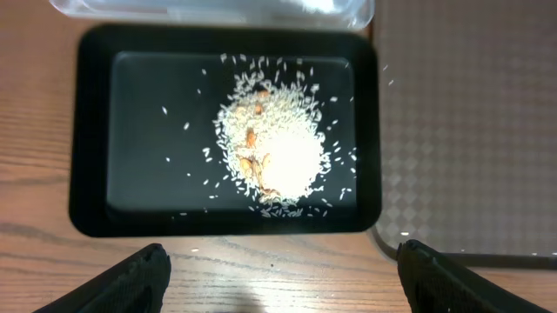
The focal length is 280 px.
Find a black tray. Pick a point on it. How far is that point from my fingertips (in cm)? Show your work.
Where the fingertips would meet: at (277, 257), depth ≈ 9.5 cm
Black tray: at (137, 196), depth ≈ 27.4 cm
Forward = object depth - fingertip depth = 27.4 - 9.5 = 17.9 cm
Right of the fingertips ≈ -13.8 cm
Down from the fingertips ≈ 0.5 cm
Straight-line distance = √(forward² + right² + down²) = √(17.9² + (-13.8)² + 0.5²) = 22.6 cm
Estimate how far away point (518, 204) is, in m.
0.309
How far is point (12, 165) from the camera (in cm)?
26.8
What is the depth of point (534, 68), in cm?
32.2
